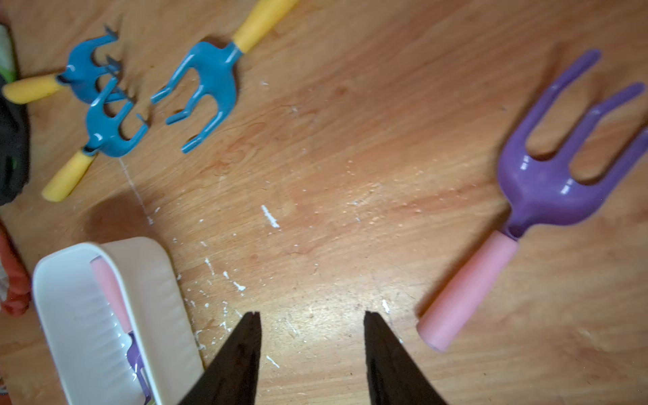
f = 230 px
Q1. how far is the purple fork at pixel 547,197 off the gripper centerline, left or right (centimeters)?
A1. 16.9 centimeters to the right

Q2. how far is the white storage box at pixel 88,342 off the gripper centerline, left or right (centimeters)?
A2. 30.9 centimeters to the left

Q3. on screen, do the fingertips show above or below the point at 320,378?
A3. Above

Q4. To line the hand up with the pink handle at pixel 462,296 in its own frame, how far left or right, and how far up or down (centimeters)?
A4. 11.3 centimeters to the right / 5.6 centimeters down

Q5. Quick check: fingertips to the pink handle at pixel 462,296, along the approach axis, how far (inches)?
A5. 2.6 inches

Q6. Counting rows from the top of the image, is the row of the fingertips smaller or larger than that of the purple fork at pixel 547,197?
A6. Larger

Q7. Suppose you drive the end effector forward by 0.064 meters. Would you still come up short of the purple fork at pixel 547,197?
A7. Yep

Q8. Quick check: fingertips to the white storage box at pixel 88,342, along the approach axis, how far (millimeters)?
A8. 126 millimeters

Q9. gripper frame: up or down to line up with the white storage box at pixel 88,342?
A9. Down

